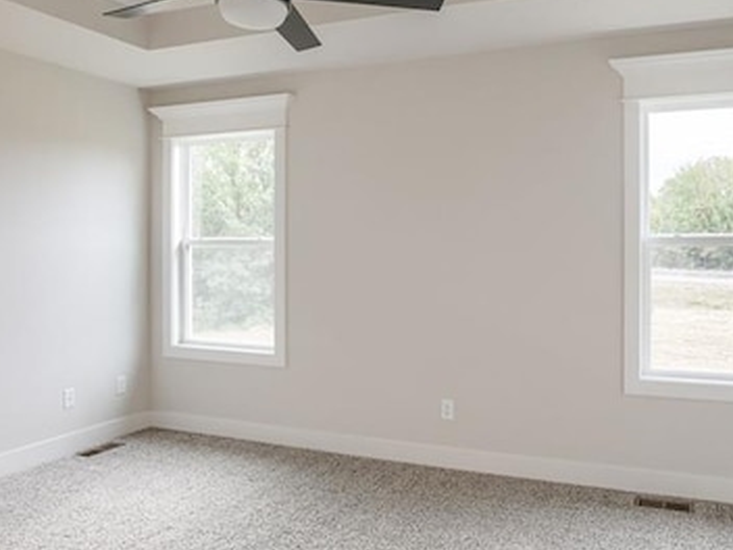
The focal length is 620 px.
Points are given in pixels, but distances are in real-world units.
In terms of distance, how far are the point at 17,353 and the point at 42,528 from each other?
1192 millimetres

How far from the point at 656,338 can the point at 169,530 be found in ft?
8.35

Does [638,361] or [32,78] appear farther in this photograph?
[32,78]

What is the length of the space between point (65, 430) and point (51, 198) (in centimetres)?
143

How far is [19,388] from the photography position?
13.0 feet

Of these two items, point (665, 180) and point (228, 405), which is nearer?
point (665, 180)

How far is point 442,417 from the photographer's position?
144 inches

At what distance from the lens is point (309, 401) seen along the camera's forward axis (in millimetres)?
4098

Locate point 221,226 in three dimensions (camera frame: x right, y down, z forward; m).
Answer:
(-0.98, -0.35, 4.55)

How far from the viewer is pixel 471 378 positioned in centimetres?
355

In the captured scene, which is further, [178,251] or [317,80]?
[178,251]

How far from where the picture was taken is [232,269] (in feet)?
14.8

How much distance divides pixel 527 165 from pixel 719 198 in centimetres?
101

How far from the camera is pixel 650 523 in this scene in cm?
275

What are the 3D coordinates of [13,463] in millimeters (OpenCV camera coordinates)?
(-1971, 1064, 3940)

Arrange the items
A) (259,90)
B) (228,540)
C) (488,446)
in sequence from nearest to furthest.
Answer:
(228,540), (488,446), (259,90)

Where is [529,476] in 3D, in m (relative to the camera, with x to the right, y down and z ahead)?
(0.91, 1.11, 3.38)

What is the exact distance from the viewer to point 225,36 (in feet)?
11.1

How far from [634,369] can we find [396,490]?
1398 mm

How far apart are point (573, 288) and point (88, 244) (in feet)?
10.1

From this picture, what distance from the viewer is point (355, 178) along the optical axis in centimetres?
387

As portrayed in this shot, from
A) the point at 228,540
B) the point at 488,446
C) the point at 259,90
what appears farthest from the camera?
the point at 259,90

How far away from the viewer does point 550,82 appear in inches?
127
